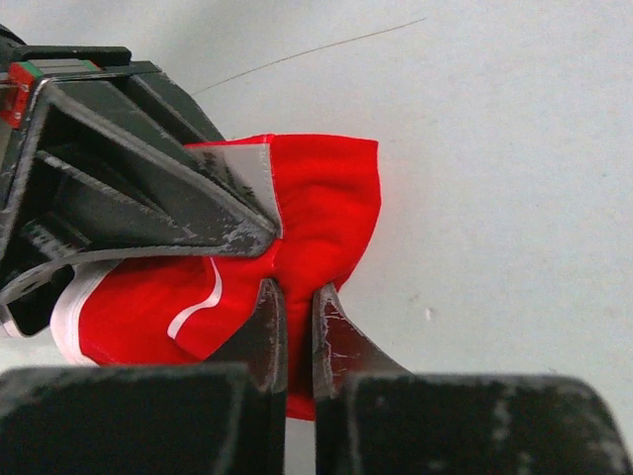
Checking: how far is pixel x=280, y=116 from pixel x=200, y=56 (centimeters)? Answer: 6.5 cm.
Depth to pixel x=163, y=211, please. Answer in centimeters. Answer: 14.7 cm.
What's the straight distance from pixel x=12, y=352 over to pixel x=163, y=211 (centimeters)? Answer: 22.8 cm.
